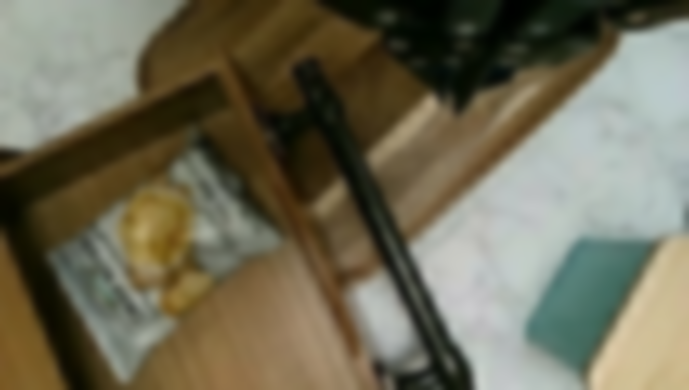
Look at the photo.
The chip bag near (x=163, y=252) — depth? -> About 0.408 m.
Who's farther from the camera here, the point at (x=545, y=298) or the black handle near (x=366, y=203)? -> The point at (x=545, y=298).
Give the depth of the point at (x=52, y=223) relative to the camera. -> About 0.455 m.
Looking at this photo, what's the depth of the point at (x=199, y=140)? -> About 0.425 m.
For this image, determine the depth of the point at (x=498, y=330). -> About 0.465 m.
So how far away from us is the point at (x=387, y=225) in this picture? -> About 0.392 m.
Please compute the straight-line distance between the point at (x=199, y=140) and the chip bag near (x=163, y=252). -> About 0.097 m.
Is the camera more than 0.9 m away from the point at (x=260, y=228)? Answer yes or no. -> No.
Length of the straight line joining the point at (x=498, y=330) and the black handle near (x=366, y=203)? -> About 0.186 m.
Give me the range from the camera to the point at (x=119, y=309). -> About 0.413 m.
